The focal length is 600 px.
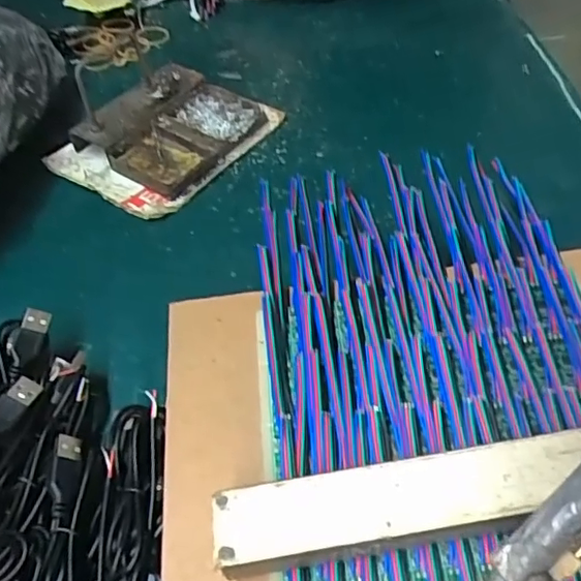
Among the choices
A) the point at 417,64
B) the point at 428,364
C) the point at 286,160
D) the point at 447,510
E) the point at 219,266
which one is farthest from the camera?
the point at 417,64

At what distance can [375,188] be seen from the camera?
413mm

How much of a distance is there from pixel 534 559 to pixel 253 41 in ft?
1.617

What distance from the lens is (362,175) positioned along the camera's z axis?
426 millimetres

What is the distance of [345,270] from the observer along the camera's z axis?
0.303m

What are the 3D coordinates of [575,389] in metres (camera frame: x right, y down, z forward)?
(0.124, 0.043, 0.262)

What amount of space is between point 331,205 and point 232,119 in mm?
161

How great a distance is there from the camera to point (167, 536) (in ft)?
0.783

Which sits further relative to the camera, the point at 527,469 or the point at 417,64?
the point at 417,64

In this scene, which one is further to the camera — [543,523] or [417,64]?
[417,64]

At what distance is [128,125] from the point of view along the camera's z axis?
0.444 meters

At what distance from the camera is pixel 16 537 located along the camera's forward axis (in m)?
0.254

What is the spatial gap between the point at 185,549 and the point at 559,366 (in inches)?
7.14

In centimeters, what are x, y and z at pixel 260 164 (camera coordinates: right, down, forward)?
(-2.2, -9.2, 44.1)

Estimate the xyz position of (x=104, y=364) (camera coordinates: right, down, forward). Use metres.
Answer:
(-0.103, 0.041, 0.333)

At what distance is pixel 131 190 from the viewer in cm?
42.8

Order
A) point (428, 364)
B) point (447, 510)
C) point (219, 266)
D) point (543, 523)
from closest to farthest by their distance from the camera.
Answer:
point (543, 523) < point (447, 510) < point (428, 364) < point (219, 266)

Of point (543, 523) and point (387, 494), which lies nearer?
point (543, 523)

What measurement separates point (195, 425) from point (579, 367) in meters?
0.174

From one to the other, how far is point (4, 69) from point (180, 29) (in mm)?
216

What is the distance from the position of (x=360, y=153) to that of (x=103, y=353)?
23.1cm

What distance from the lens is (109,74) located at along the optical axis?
530mm

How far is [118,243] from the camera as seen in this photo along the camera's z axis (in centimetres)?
39.6
